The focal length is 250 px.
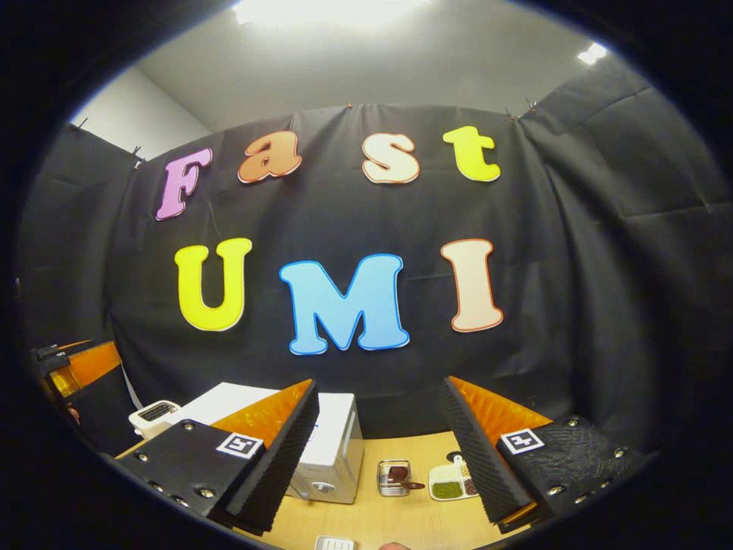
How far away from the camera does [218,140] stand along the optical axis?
66.7cm

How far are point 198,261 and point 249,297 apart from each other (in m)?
0.227

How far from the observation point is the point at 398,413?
58.1cm

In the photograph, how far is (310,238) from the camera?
0.637 meters

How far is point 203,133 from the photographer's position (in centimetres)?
149.8

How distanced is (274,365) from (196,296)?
342 millimetres

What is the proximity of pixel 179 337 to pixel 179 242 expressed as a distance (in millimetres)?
352

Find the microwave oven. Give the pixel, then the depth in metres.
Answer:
(335, 443), 0.323 metres

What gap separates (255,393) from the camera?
1.631 feet

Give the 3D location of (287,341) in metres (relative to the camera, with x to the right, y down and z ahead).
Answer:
(-0.215, 0.200, 0.613)

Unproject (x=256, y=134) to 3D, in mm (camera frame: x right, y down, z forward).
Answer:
(-396, -566, 669)

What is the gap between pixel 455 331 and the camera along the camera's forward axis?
0.610 metres

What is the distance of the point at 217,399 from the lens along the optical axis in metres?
0.437

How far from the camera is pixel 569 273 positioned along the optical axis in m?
0.554

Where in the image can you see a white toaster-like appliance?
(154, 415)

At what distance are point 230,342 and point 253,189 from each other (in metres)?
0.521
